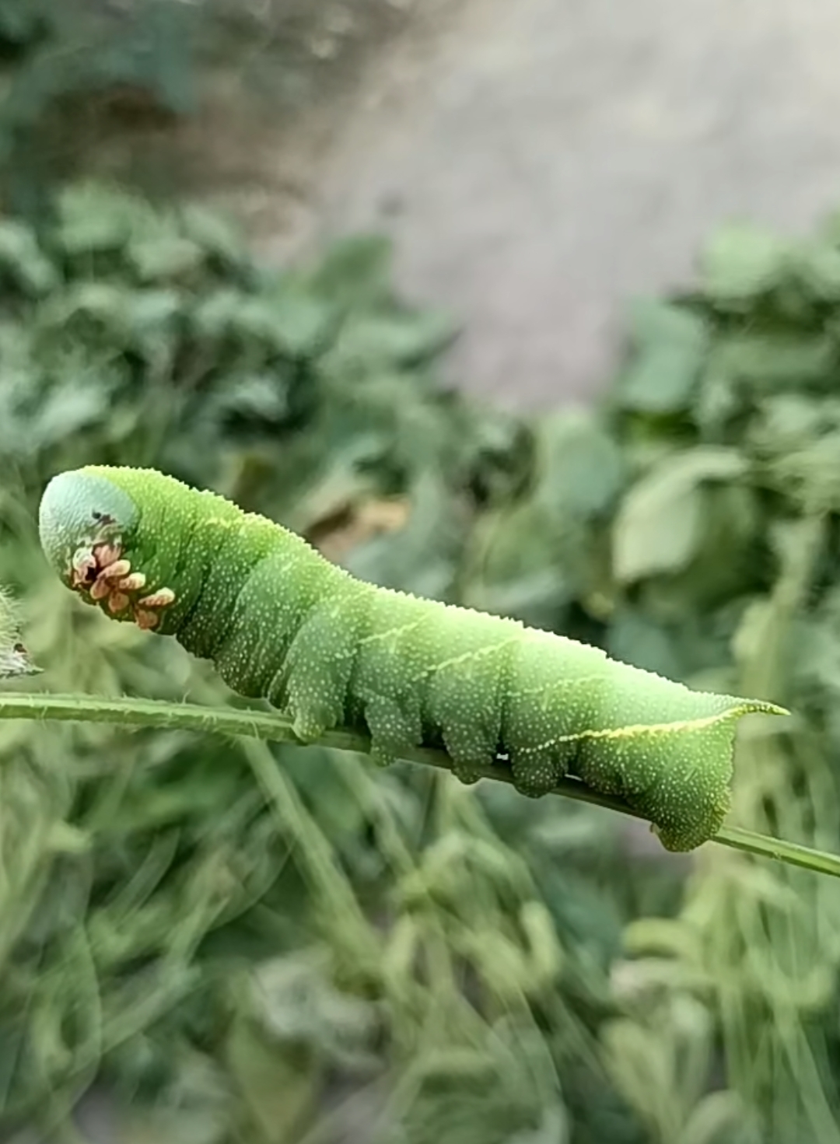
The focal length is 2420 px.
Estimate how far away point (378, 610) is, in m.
0.198
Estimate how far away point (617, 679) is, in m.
0.201
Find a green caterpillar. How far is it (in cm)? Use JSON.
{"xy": [390, 655], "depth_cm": 19.7}
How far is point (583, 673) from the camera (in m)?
0.200
